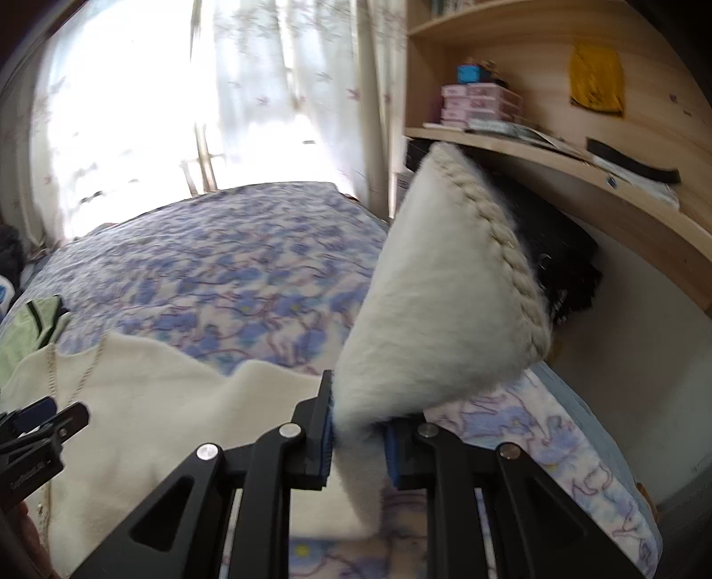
Depth estimate for the point at (248, 156), please. A rough figure will do.
1.01 m
Depth estimate for the point at (284, 363), please. A rough figure will do.
0.32 m
Depth estimate for the point at (336, 503), please. A rough figure will do.
0.16 m
Depth estimate for the point at (258, 350), please. A rough figure will do.
0.34 m
Depth estimate for the point at (138, 316), please. A rough figure will do.
0.38 m
